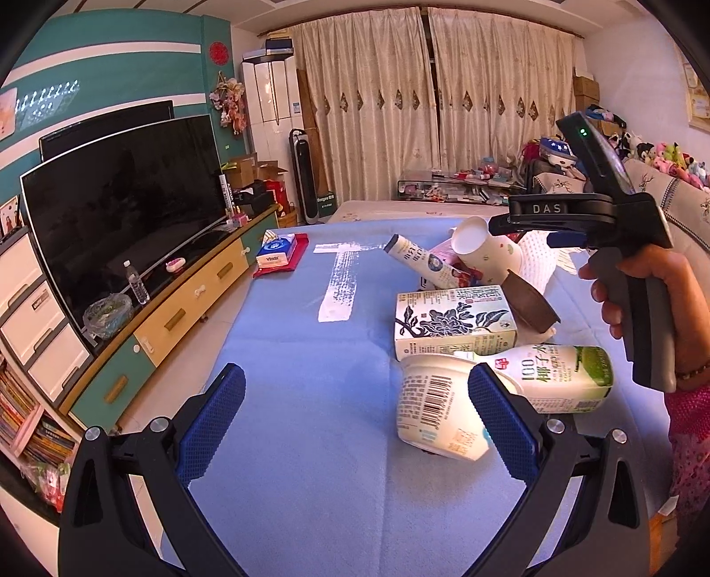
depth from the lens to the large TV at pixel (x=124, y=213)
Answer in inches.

41.8 inches

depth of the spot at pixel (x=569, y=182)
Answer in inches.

60.4 inches

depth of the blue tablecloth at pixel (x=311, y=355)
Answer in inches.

10.9 inches

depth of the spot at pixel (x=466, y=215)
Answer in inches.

79.3 inches

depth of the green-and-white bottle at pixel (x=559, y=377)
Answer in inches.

6.2 inches

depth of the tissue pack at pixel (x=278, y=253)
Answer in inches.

16.6 inches

